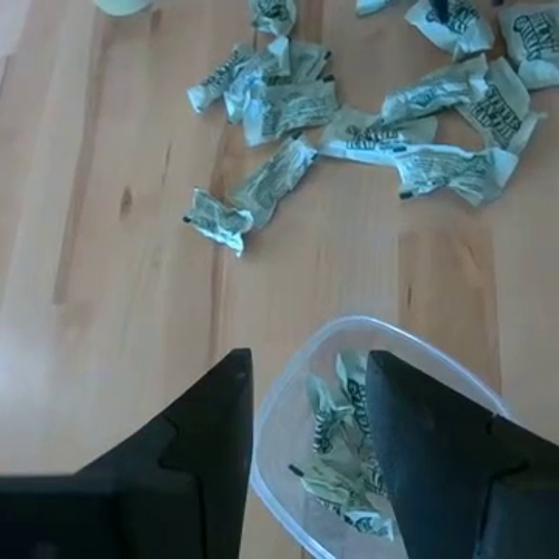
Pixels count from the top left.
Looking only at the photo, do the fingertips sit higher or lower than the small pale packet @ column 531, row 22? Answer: In the photo, the fingertips appear lower than the small pale packet @ column 531, row 22.
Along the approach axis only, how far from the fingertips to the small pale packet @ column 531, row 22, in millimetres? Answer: About 180 mm.
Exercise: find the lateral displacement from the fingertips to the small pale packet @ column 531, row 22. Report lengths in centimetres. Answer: For the small pale packet @ column 531, row 22: 12.1 cm to the right.
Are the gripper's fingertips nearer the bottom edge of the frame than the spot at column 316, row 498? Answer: No.
